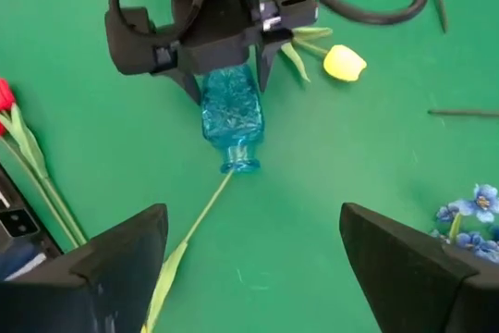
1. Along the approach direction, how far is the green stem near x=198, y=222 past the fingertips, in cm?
Counting only the direction the gripper points, the green stem near x=198, y=222 is ahead of the jaw tips by 24.3 centimeters.
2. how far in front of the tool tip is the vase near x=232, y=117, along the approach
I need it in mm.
The remaining forward travel before the fingers are even with the vase near x=232, y=117 is 249 millimeters.
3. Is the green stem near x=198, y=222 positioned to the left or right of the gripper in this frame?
Horizontally, the green stem near x=198, y=222 is offset from the gripper to the left.
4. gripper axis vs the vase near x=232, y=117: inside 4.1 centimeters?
Yes
